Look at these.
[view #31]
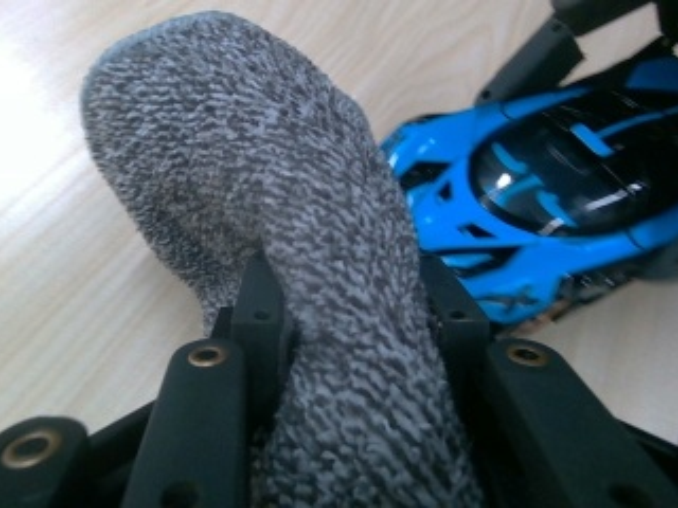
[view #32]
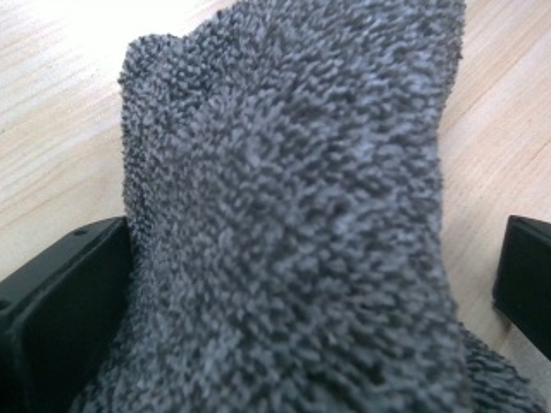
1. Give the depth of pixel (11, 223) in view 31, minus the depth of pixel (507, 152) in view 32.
5.8 cm
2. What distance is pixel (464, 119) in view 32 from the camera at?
Approx. 12.6 cm
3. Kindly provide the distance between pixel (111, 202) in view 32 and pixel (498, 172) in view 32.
Approx. 12.0 cm
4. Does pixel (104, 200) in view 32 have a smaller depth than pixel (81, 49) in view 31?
Yes
